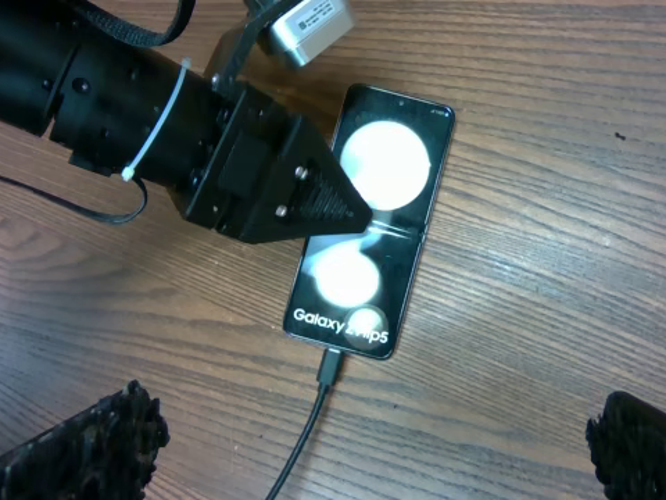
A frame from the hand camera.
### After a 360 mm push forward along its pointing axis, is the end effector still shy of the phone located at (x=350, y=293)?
no

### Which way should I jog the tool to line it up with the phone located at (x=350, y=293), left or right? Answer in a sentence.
To bring the tool in line with the phone located at (x=350, y=293), nudge it left.

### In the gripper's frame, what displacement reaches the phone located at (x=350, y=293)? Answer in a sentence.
Using the gripper's own axes, the move from the fingertips to the phone located at (x=350, y=293) is 23 mm to the left, 73 mm down and 174 mm forward.

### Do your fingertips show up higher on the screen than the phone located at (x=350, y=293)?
No.

